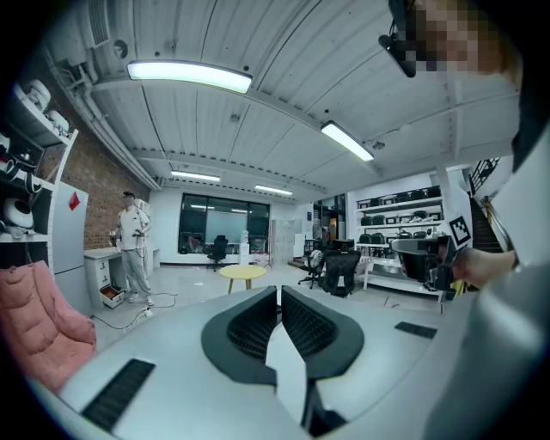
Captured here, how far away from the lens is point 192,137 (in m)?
1.961

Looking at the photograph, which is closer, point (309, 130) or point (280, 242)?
point (309, 130)

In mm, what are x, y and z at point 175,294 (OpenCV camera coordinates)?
(-1950, 1384, 1918)

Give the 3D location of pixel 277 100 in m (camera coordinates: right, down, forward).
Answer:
(-0.007, -1.572, 1.320)

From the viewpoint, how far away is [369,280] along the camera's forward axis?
8.414 ft

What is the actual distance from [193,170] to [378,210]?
518.0 cm

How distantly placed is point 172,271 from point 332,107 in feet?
17.315

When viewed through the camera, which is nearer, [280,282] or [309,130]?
[309,130]

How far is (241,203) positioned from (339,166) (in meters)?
4.004

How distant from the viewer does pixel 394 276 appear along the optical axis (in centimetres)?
245.4

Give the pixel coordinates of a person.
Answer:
[132, 244]

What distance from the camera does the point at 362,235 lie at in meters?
3.003

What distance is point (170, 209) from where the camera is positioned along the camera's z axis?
12.669 ft

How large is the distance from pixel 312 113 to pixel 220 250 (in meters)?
4.481

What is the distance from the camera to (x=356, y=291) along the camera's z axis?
2415 millimetres

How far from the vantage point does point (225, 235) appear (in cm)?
493.9

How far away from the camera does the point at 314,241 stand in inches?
239.01

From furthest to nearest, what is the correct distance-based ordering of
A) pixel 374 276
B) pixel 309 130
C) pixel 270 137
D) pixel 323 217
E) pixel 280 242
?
pixel 323 217
pixel 280 242
pixel 374 276
pixel 270 137
pixel 309 130
